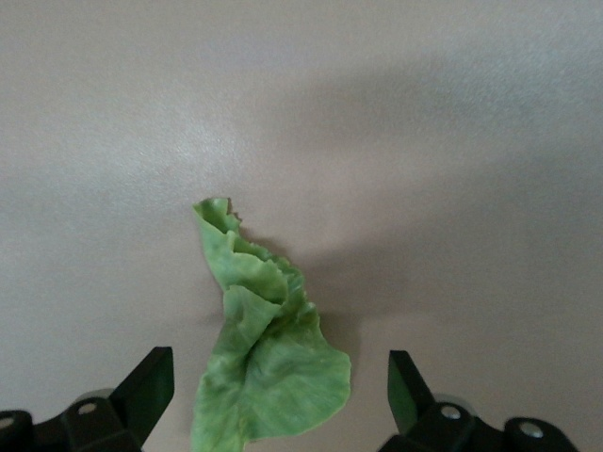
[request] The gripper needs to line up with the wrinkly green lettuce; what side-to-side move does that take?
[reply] 0.5 cm left.
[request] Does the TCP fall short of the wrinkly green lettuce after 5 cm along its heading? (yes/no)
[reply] No.
